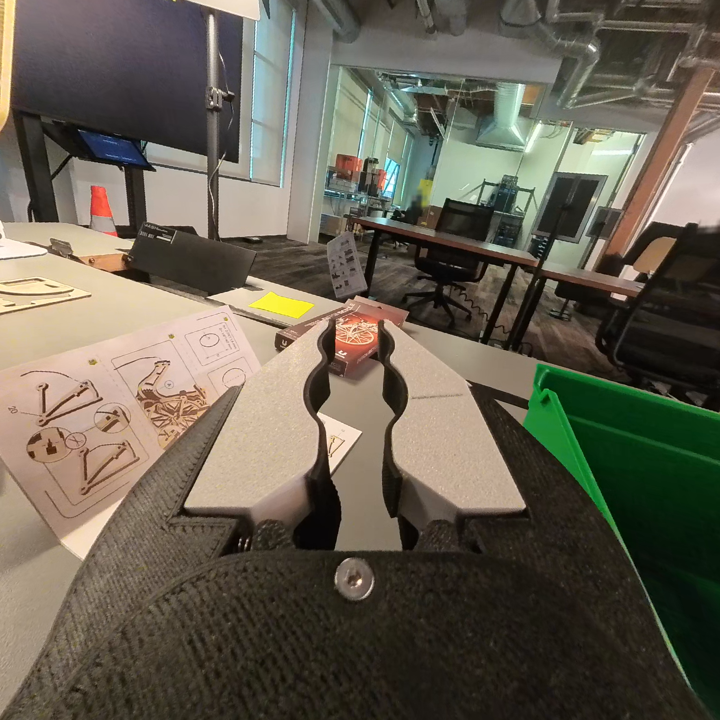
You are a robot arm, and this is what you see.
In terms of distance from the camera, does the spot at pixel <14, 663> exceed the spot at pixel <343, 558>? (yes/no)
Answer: Yes
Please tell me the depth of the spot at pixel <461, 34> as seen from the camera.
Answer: Roughly 3.77m
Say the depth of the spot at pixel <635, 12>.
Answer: Roughly 3.26m
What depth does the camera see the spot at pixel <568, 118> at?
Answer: Roughly 4.32m
